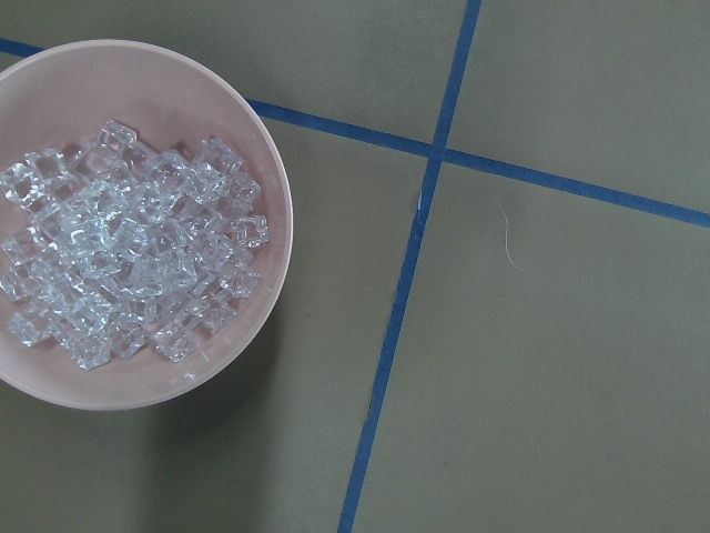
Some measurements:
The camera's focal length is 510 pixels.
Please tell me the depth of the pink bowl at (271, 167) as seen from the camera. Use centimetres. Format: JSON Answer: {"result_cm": 29.3}
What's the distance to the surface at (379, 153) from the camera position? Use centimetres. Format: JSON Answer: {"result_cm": 37.8}
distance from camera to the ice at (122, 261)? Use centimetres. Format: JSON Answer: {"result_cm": 32.2}
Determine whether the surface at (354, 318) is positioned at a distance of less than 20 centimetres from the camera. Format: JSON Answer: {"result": false}
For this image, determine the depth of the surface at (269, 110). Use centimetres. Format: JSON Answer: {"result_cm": 37.6}
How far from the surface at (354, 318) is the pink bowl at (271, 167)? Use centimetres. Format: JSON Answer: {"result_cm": 13.5}
